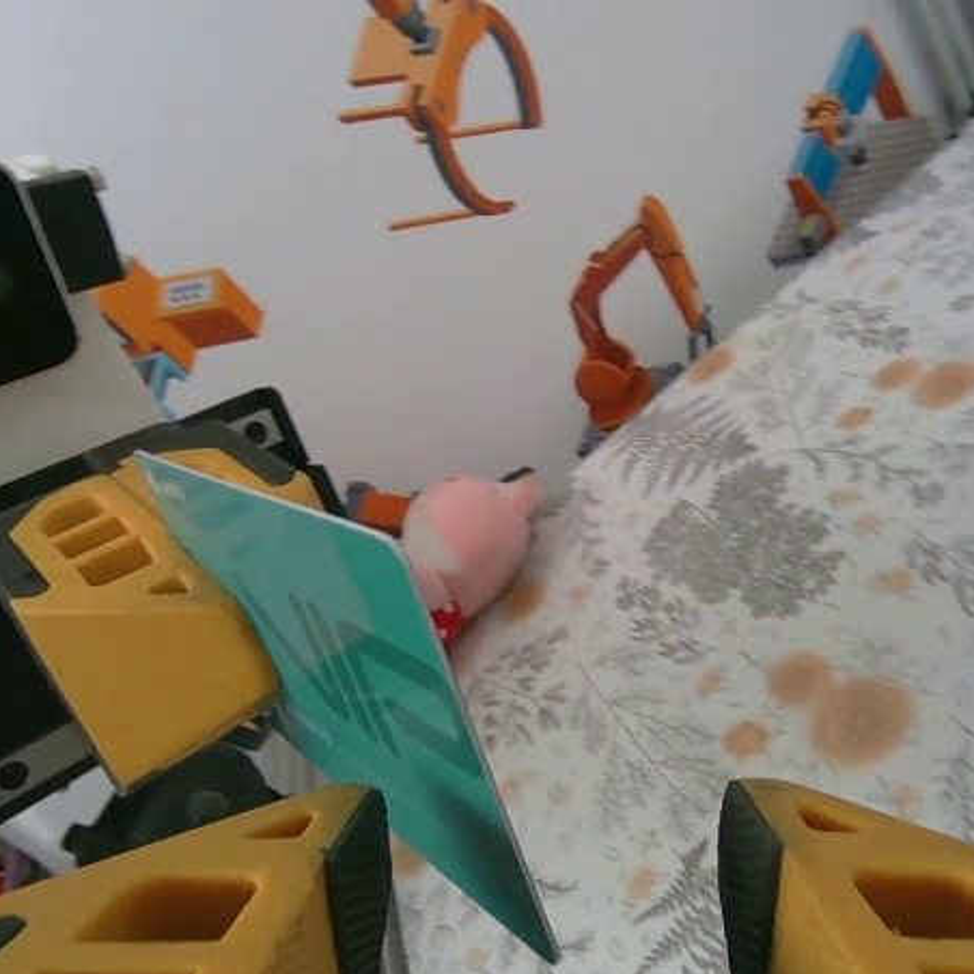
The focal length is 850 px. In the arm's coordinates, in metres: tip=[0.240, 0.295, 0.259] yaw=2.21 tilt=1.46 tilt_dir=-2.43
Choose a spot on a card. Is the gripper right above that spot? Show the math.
Card: at (363, 690)
Spot straight below the gripper: (554, 824)
Error right in the picture ≈ -0.013 m
Error up in the picture ≈ 0.012 m
Picture right, in the arm's axes = (cos(yaw), sin(yaw)) = (cos(2.21), sin(2.21)) = (-0.597, 0.803)
Picture up, in the arm's axes = (-sin(yaw), cos(yaw)) = (-0.803, -0.597)
Move = error right · picture right + error up · picture up = -0.013 · (-0.597, 0.803) + 0.012 · (-0.803, -0.597) = (-0.002, -0.018) m
Target = tip + move = (0.240, 0.295) + (-0.002, -0.018) = (0.238, 0.277) m
Distance to move = √((-0.002)² + (-0.018)²) = 0.018 m
Lined up (within 0.02 m)? 0.018 < 0.02, so yes
